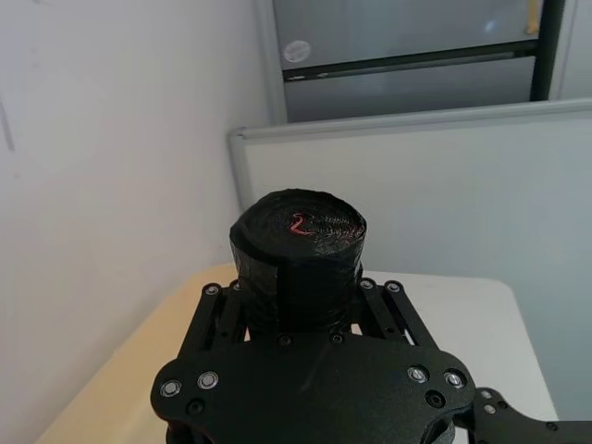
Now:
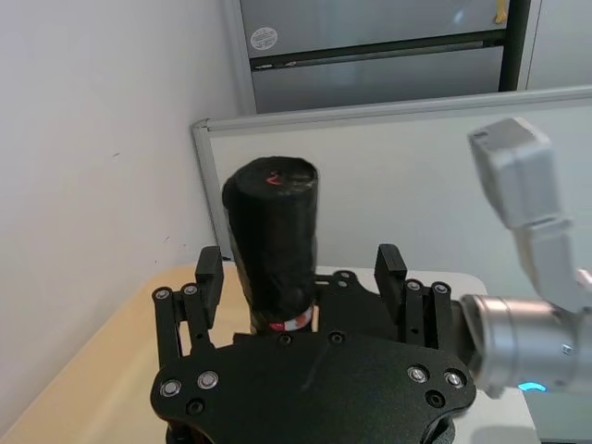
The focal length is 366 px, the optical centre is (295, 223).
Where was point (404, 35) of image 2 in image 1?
[434, 46]
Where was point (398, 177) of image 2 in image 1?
[425, 184]
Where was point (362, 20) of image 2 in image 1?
[392, 33]
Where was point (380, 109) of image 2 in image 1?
[409, 119]
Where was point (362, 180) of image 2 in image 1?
[389, 187]
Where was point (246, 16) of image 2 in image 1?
[280, 30]
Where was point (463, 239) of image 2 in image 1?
[490, 246]
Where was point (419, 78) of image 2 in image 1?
[448, 88]
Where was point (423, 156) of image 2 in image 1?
[450, 164]
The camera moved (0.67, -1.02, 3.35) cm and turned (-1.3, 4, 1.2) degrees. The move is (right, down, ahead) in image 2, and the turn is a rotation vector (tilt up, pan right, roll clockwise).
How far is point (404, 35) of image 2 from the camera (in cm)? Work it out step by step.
Match in image 1: (434, 46)
Lens distortion: small
With the camera's turn undone = (434, 46) rotated by (1.3, -4, -1.2) degrees = (403, 37)
Disparity in y = 37 - 35 = 2 px, too small to triangulate
Depth by eye ≈ 99.3 cm
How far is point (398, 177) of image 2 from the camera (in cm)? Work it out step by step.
Match in image 1: (425, 184)
Lens distortion: small
With the camera's turn undone = (425, 184) rotated by (1.3, -4, -1.2) degrees = (396, 174)
Disparity in y = 174 - 177 = -3 px, too small to triangulate
Depth by eye ≈ 70.6 cm
